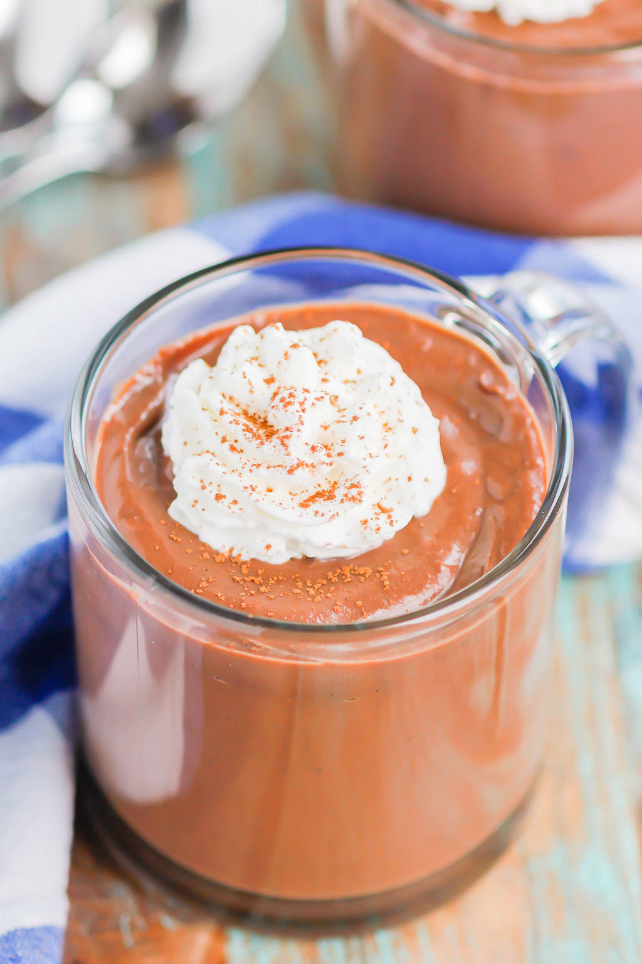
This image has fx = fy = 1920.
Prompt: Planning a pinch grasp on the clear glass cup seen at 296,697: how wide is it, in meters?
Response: approx. 0.078 m

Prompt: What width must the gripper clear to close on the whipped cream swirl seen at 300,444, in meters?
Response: approx. 0.046 m

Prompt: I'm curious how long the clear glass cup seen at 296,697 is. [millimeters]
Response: approx. 111 mm

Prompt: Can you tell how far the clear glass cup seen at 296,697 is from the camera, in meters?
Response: approx. 0.299 m

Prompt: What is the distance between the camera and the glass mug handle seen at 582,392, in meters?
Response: approx. 0.389 m

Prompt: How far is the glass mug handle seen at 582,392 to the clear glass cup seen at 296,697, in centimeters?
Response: approx. 11.8 cm

